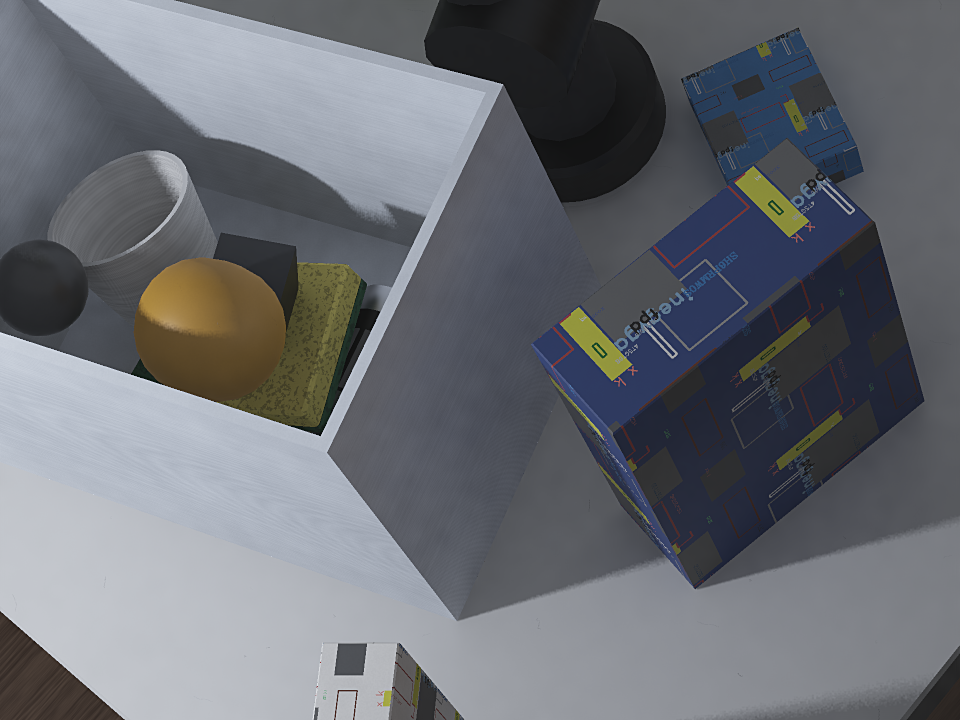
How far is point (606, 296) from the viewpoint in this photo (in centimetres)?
123.1

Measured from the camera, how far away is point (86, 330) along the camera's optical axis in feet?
5.029

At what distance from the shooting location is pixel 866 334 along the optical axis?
4.217ft

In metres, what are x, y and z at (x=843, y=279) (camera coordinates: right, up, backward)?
(0.167, 0.037, -1.231)

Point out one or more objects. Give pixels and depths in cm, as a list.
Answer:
- cup (127, 218): 147.8 cm
- ball (41, 287): 137.1 cm

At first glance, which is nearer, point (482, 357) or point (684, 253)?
point (684, 253)

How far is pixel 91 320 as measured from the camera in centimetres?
153.5

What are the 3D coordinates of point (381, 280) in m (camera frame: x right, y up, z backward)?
(-0.055, 0.044, -1.495)

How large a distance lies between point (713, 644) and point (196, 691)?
0.278m

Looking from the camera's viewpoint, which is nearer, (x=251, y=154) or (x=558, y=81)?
(x=558, y=81)

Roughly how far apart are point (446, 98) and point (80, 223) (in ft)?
0.882

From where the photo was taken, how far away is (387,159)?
4.580 ft

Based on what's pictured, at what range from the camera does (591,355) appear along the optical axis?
1.220m

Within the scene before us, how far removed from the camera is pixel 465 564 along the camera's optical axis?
1385 millimetres

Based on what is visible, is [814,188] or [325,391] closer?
[814,188]

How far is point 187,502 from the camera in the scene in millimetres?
1409

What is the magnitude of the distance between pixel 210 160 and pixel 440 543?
292mm

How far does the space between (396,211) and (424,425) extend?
202mm
